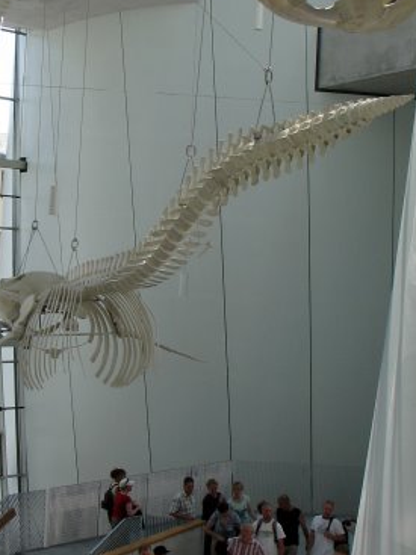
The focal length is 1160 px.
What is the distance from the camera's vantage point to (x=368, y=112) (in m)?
11.4

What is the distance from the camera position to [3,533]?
44.3 ft

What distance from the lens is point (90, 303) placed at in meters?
12.4

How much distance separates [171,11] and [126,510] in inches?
367

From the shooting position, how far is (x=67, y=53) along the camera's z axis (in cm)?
2082

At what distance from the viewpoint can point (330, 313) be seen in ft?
64.5

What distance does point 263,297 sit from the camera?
64.0 feet

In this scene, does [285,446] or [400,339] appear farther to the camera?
[285,446]

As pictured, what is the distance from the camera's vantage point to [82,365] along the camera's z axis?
19.4m

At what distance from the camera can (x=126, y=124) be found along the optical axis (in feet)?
65.3

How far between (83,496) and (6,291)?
3.50 m

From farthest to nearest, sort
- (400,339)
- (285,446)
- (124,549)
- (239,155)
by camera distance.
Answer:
(285,446) > (124,549) > (239,155) > (400,339)

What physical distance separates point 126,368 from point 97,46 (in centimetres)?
908

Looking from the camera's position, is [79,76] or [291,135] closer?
[291,135]

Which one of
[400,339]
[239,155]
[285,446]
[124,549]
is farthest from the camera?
[285,446]

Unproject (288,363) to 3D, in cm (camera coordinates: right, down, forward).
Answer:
(134, 144, 1949)

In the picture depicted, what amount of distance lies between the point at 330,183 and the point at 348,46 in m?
2.46

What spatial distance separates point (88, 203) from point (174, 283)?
2240mm

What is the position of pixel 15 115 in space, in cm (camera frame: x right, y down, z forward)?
(-381, -321, 2281)

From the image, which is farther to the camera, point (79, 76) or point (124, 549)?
point (79, 76)

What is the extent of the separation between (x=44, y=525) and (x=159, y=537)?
4.71 ft

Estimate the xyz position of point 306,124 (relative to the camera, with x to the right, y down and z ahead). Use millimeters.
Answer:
(928, -1444, 10948)

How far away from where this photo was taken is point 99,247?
20.1m
